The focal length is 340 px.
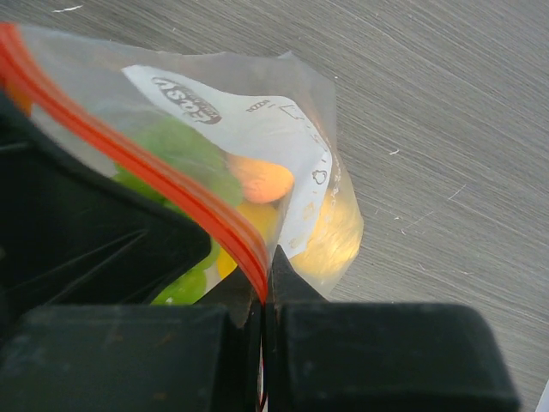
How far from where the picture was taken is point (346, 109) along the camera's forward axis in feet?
1.16

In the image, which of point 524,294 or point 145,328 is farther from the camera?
point 524,294

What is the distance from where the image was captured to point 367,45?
0.35 metres

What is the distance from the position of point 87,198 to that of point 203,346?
7.8 centimetres

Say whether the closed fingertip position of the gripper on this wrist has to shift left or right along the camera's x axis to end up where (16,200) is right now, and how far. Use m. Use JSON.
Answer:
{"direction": "left", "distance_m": 0.058}

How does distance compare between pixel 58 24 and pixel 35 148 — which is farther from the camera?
pixel 58 24

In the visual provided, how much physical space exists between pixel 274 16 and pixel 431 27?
0.575 feet

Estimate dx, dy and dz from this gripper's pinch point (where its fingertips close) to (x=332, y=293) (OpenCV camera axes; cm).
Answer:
(7.0, 7.4, 21.7)

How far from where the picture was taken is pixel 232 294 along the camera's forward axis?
0.09 meters

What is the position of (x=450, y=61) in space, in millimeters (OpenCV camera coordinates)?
(202, -165, 372)

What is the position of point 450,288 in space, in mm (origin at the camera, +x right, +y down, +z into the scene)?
(215, 94, 397)

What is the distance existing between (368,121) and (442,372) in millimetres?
357

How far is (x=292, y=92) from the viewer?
0.34 metres

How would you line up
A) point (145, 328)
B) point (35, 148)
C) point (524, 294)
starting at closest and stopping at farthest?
1. point (145, 328)
2. point (35, 148)
3. point (524, 294)

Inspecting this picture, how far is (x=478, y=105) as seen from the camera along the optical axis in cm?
38.3

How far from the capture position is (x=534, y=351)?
429mm

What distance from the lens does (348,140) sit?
356 millimetres

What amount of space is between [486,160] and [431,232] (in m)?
0.11

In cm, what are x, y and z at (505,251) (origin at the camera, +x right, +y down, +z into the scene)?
(28.8, 5.1, 40.8)

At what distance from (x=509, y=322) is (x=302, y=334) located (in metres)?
0.50

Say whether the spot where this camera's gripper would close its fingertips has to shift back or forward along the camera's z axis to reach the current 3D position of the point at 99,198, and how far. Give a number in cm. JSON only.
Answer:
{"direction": "back", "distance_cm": 5.0}

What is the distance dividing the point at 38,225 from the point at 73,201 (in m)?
0.01

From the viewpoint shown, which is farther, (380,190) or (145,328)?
(380,190)

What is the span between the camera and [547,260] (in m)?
0.42

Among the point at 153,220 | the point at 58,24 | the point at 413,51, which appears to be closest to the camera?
the point at 153,220

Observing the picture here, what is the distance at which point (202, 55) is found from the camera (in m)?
0.32

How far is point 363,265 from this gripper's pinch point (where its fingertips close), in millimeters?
250
